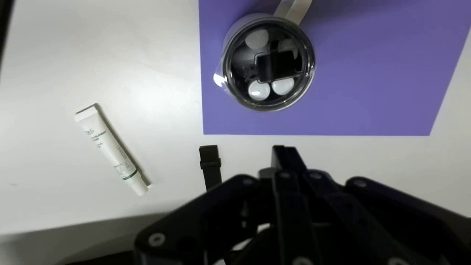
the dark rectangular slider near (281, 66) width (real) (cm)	2.4
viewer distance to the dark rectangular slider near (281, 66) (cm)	24.7
